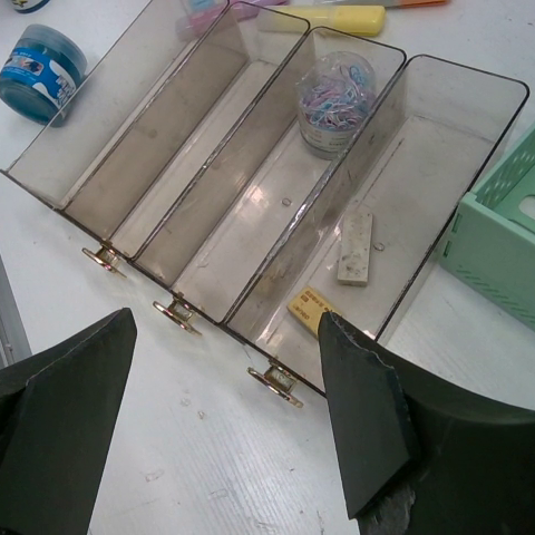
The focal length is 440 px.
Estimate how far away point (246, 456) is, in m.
0.29
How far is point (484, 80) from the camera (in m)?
0.27
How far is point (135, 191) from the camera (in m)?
0.37
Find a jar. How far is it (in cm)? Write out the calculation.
Position in the image: (41, 73)
Endpoints: (22, 115), (62, 35)
Size in the image = sqrt((62 - 22)^2 + (115 - 35)^2) = 89 px
Actual size: about 8.7 cm
Depth = focal length * actual size / size in the image = 440 * 8.7 / 89 = 43.0 cm
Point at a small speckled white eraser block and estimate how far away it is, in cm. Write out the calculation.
Position in the image: (357, 229)
Endpoints: (341, 245), (369, 247)
Size in the image = sqrt((369 - 341)^2 + (247 - 245)^2) = 28 px
Actual size: about 2.0 cm
Depth = focal length * actual size / size in the image = 440 * 2.0 / 28 = 31.4 cm
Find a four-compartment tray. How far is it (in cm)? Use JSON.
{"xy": [178, 161], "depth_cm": 38.9}
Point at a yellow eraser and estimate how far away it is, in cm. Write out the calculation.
Position in the image: (309, 305)
Endpoints: (301, 322), (325, 299)
Size in the image = sqrt((325 - 301)^2 + (322 - 299)^2) = 33 px
Actual size: about 2.3 cm
Depth = focal length * actual size / size in the image = 440 * 2.3 / 33 = 30.7 cm
